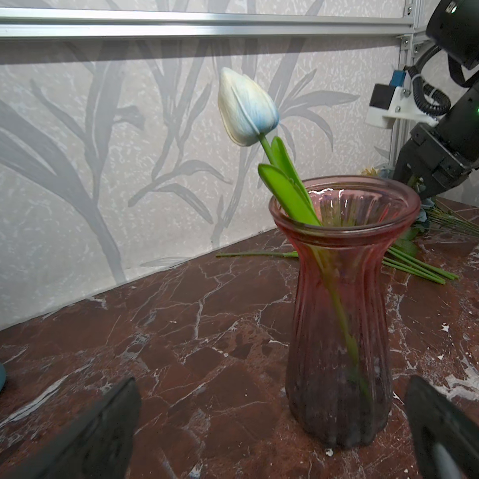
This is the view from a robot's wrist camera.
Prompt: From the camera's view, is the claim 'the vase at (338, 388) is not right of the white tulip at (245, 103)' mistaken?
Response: Yes

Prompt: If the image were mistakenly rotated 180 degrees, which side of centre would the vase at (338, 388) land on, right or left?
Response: Left

